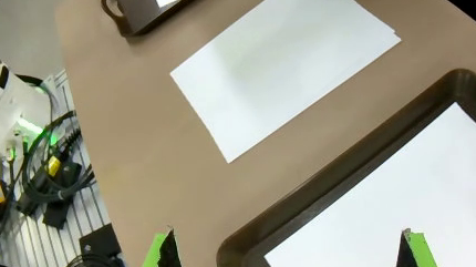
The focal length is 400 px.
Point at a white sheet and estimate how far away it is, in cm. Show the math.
Position in the image: (309, 38)
Edges: (200, 115), (356, 3)
Apparent size = √((356 - 200)² + (115 - 3)²) = 192 px
True size ≈ 29.2 cm
Depth = focal length · true size / apparent size = 400 · 29.2 / 192 = 60.8 cm
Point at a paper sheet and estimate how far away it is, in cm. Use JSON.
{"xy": [452, 185], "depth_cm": 42.6}
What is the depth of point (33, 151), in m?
0.808
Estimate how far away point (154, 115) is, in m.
0.607
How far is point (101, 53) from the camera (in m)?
0.724
